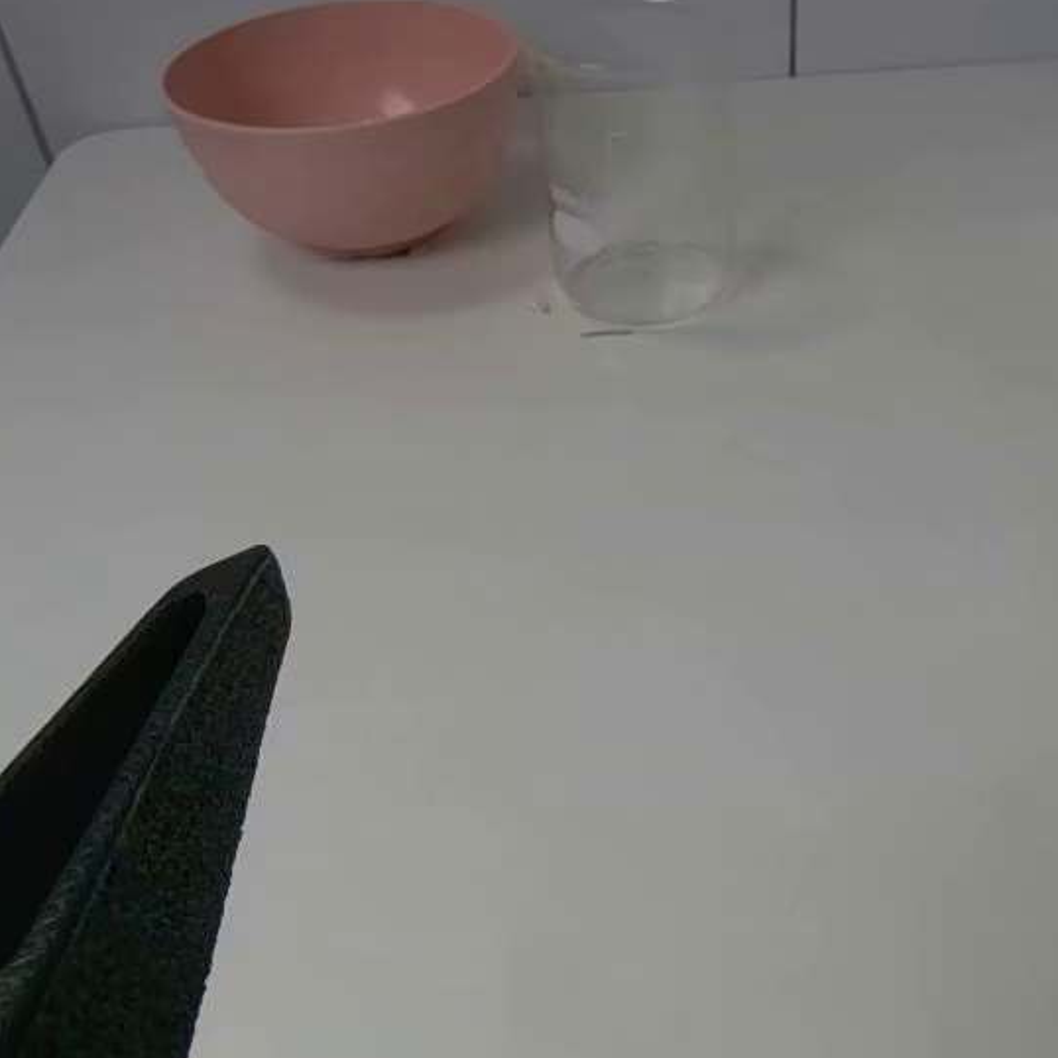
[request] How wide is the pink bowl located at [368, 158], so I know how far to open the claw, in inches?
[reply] 5.1 in
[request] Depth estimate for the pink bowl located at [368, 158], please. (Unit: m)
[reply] 0.489 m
